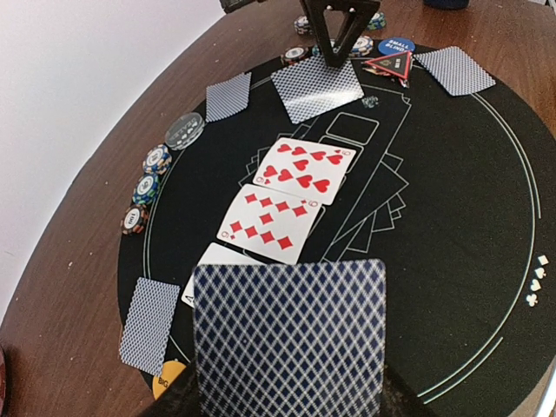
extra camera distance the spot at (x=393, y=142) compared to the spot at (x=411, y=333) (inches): 3.0
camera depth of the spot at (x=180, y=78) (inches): 18.8
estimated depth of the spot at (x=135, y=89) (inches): 20.8
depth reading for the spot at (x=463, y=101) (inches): 9.6
